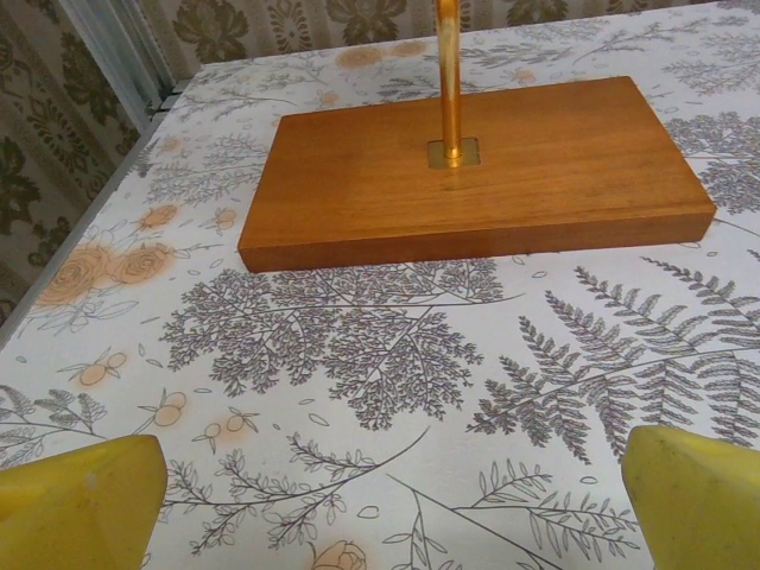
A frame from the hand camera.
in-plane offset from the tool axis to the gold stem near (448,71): right 2.6 cm / up 6.8 cm
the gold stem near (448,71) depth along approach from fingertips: 15.8 cm
